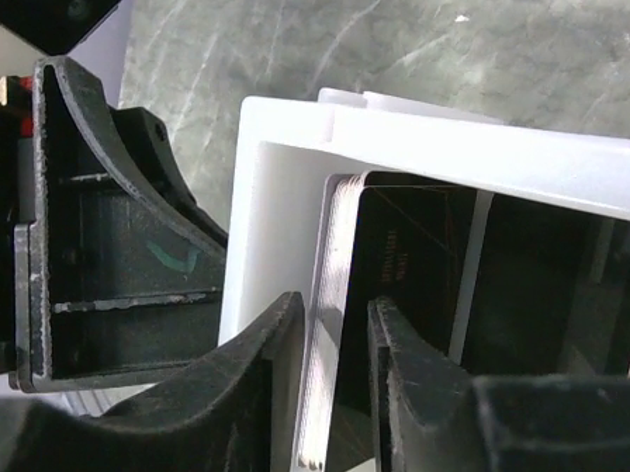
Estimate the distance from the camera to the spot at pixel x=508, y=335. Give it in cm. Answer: 15.2 centimetres.
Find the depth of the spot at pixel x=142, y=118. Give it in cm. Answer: The depth is 21.6 centimetres.
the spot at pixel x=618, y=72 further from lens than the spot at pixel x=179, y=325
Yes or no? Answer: no
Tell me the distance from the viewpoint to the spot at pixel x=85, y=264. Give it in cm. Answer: 17.6 centimetres from the camera.
